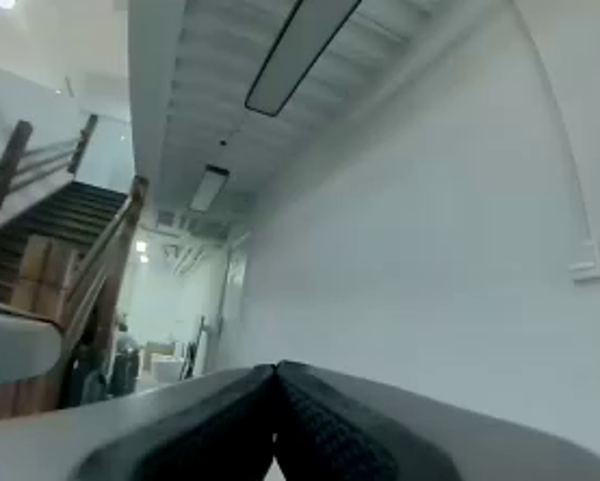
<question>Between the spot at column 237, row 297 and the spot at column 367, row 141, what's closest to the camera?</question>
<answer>The spot at column 367, row 141.</answer>
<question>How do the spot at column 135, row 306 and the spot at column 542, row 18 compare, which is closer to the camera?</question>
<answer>The spot at column 542, row 18.</answer>
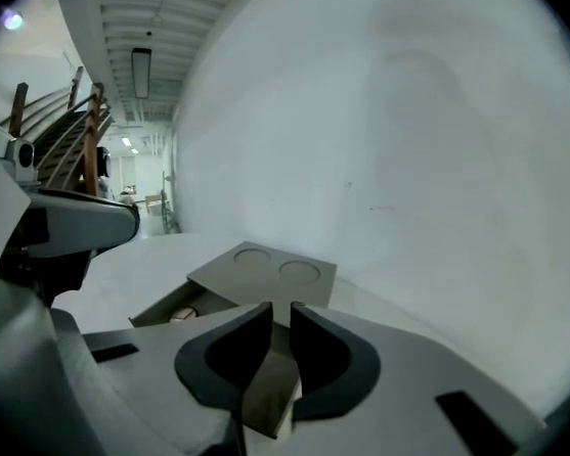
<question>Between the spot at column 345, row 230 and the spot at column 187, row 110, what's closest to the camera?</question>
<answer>The spot at column 345, row 230.</answer>
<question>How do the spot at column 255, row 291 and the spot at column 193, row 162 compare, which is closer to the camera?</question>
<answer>The spot at column 255, row 291.</answer>
